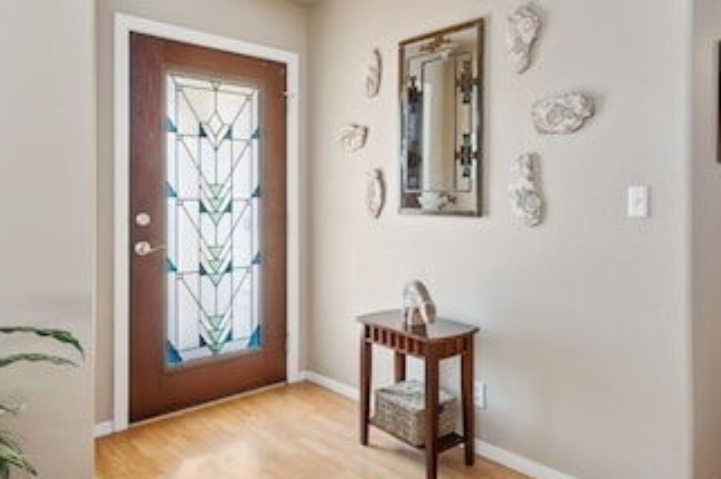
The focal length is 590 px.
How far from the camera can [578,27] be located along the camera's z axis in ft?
7.52

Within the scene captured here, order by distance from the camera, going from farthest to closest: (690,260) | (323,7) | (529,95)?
(323,7)
(529,95)
(690,260)

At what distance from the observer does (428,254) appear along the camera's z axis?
121 inches

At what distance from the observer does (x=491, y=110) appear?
8.79 ft

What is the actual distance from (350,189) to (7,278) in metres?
1.80

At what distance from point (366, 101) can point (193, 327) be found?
161 centimetres

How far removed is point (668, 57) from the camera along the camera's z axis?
199 cm

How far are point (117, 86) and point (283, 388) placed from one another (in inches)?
78.1

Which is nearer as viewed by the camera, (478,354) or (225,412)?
(478,354)

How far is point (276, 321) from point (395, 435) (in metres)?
1.32

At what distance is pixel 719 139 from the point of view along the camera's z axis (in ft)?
7.13

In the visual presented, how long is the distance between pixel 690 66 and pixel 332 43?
2.26m

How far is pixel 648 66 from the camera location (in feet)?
6.76

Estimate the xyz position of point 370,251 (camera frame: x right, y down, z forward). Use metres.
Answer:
(0.08, 0.06, 3.47)

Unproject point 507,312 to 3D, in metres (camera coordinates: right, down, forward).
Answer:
(0.68, 0.33, 2.66)

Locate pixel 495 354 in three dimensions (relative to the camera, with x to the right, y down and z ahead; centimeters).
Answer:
(64, 53, 272)

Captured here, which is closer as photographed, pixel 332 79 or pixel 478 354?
pixel 478 354

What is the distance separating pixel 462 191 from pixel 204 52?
169cm

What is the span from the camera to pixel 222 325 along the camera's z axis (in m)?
3.64

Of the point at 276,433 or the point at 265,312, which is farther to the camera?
the point at 265,312

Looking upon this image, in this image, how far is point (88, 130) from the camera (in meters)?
2.47

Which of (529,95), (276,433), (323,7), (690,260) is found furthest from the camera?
(323,7)

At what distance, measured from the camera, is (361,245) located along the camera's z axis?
3532 millimetres
